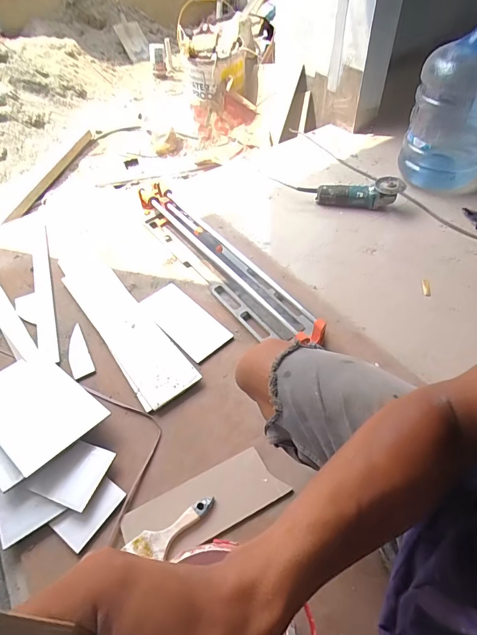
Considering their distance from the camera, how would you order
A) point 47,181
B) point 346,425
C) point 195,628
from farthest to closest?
point 47,181 → point 346,425 → point 195,628

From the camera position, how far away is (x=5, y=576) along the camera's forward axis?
0.606 metres

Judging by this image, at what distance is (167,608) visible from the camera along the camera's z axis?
0.535 feet

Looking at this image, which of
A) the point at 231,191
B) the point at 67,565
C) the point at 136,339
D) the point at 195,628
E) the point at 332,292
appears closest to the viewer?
the point at 195,628

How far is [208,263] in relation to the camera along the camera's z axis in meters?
1.022

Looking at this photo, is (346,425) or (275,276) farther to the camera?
(275,276)

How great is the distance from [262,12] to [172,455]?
2109 millimetres

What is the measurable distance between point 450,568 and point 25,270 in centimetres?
113.4

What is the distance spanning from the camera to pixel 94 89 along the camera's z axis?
2.214 metres

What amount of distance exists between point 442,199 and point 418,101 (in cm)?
30.0

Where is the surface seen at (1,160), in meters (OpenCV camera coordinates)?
(-1.062, -0.707, 1.684)

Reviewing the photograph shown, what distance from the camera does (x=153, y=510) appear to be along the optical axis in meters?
0.640

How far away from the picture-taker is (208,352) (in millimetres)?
872

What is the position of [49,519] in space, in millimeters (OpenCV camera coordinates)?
(-320, 341, 634)

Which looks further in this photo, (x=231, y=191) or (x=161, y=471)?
(x=231, y=191)

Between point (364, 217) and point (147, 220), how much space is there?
0.673 m

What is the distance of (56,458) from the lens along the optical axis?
683mm

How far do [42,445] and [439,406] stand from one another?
65.1 cm

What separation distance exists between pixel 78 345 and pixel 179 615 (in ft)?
2.616

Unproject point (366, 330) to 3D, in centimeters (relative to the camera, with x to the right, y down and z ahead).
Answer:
(30.5, 3.0, 89.6)

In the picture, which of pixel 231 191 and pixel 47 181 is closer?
pixel 231 191

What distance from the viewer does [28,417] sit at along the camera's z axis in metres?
0.728

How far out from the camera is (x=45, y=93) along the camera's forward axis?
1941mm
